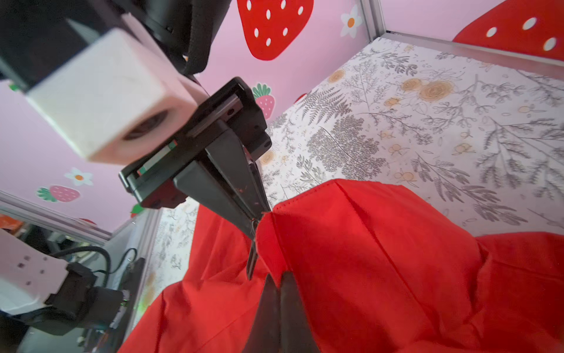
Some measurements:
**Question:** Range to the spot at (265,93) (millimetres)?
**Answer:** Approx. 548 millimetres

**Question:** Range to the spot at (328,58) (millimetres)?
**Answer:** Approx. 526 millimetres

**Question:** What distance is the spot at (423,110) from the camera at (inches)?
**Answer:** Approx. 11 inches

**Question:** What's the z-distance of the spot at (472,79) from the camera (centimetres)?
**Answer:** Approx. 27 centimetres

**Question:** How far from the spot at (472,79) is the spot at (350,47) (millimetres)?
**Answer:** Approx. 320 millimetres

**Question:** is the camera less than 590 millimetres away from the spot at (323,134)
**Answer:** Yes

